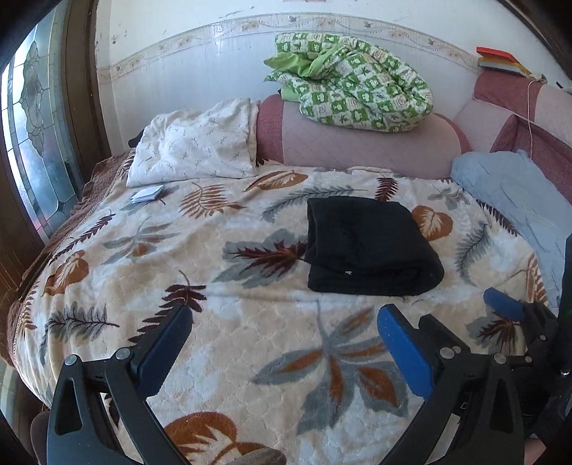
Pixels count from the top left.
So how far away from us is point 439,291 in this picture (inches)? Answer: 9.8 in
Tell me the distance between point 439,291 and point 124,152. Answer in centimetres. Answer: 93.9 cm
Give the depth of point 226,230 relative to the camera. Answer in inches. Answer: 14.8 in
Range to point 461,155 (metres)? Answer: 0.514 m
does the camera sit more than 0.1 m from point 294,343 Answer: yes
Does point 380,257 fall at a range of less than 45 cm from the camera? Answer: yes
